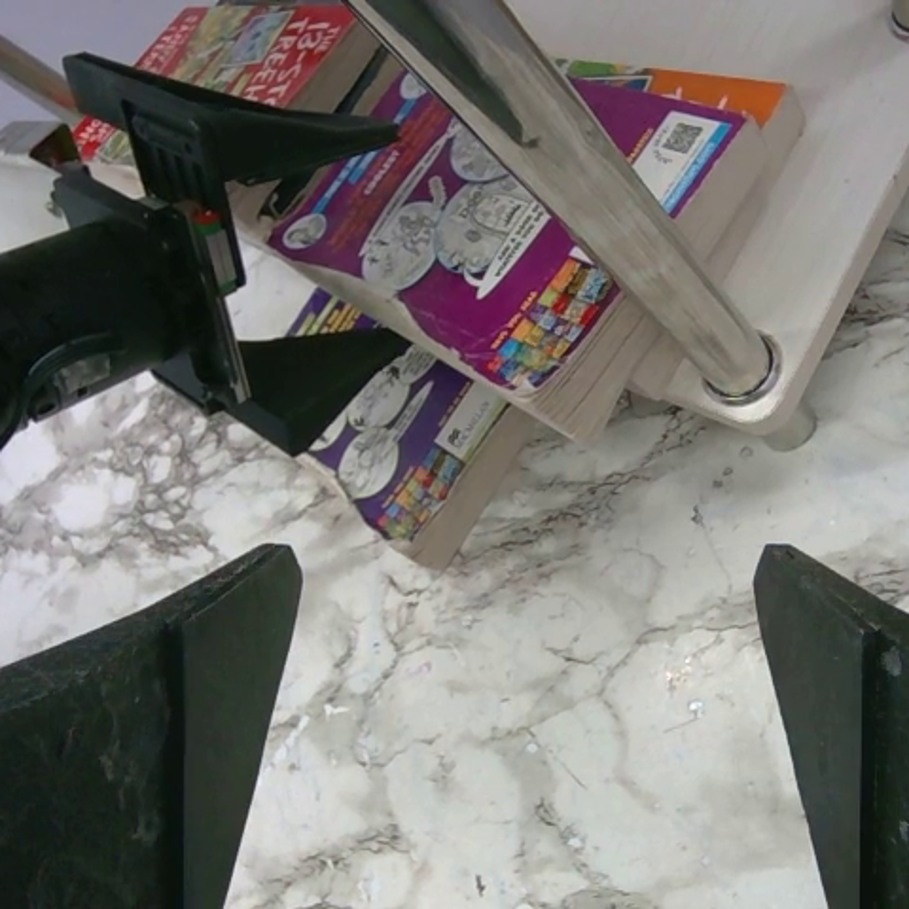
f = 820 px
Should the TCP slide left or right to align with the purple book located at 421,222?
Left, that's it.
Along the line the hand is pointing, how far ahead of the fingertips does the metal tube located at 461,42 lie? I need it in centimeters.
Looks like 8.8 cm.
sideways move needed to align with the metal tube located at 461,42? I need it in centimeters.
1.2 cm to the left, roughly.
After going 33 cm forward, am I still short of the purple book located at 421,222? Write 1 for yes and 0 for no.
0
